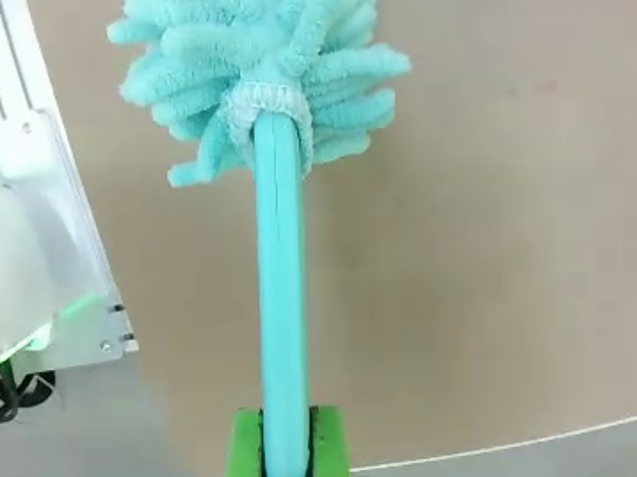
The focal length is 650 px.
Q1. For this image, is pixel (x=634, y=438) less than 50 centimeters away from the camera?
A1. No

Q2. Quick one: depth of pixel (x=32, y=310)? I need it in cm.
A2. 45.5 centimeters

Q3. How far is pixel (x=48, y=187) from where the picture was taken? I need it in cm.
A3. 52.5 centimeters

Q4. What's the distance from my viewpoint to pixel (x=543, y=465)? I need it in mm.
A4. 1280 millimeters

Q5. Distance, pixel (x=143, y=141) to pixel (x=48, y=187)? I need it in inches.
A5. 7.5 inches

